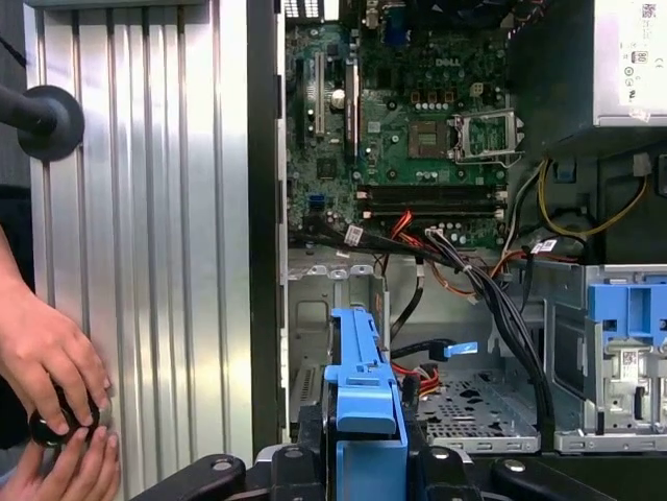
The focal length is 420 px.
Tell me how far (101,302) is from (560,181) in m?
0.54

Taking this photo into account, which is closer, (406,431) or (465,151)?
(406,431)

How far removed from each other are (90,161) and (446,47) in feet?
1.36

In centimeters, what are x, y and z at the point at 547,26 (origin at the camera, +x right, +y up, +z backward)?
(19.7, 20.8, -37.3)

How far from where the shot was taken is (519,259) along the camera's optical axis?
411 millimetres

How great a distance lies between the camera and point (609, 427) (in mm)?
313

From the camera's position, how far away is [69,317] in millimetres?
470

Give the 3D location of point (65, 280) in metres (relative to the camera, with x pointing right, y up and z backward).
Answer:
(-0.306, -0.029, -0.471)

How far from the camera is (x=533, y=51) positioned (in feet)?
1.31

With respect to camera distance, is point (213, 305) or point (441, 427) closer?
point (441, 427)

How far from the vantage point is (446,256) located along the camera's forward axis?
0.40 metres

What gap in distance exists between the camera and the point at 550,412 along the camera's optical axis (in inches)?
12.82

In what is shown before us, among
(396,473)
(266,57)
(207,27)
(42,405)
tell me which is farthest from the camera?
(207,27)

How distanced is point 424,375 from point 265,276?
0.478ft

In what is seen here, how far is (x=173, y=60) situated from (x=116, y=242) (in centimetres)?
21.6

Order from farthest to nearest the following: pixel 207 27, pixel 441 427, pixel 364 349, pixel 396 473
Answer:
1. pixel 207 27
2. pixel 441 427
3. pixel 364 349
4. pixel 396 473

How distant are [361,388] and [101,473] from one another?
0.46m

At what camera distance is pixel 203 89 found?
18.25 inches

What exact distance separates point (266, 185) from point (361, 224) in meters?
0.17

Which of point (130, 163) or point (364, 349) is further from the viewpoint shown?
point (130, 163)

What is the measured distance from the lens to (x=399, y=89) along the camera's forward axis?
0.45 metres

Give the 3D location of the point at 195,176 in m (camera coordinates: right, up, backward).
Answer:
(-0.154, 0.088, -0.467)

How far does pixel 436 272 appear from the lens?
44.0cm
